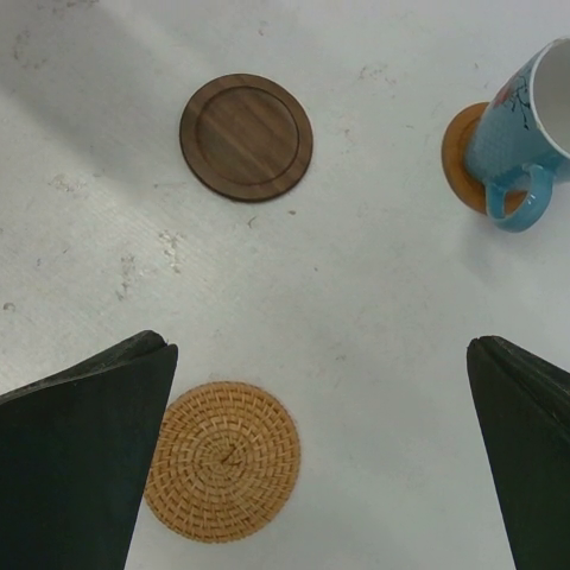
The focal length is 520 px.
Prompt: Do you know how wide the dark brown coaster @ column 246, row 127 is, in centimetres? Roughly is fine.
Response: 9cm

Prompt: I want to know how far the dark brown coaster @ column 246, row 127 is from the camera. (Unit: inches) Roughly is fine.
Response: 14in

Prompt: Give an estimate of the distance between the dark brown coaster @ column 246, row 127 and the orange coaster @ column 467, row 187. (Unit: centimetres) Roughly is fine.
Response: 17cm

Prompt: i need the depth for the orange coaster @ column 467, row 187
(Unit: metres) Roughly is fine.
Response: 0.39m

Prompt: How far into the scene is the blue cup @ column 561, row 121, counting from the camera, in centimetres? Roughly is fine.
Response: 36cm

